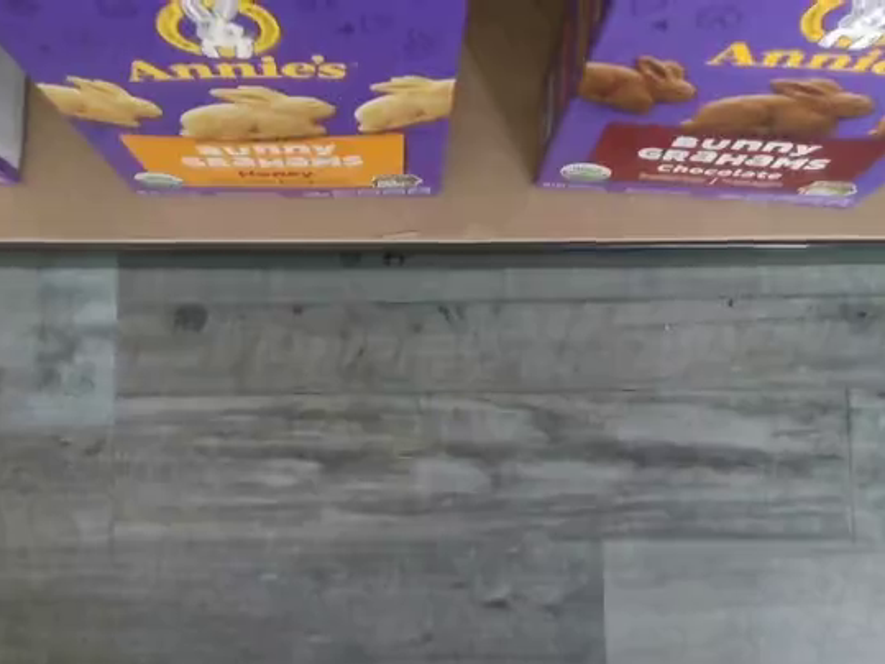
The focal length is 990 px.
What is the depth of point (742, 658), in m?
0.492
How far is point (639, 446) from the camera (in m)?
0.501
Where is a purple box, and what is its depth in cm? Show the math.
Pixel: (207, 97)
Opposite edges: (50, 97), (452, 97)
Apparent size = 452 - 50 = 402 px
True size ~ 13.4 cm
Depth = focal length * true size / apparent size = 990 * 13.4 / 402 = 33.0 cm
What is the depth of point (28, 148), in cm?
45.1
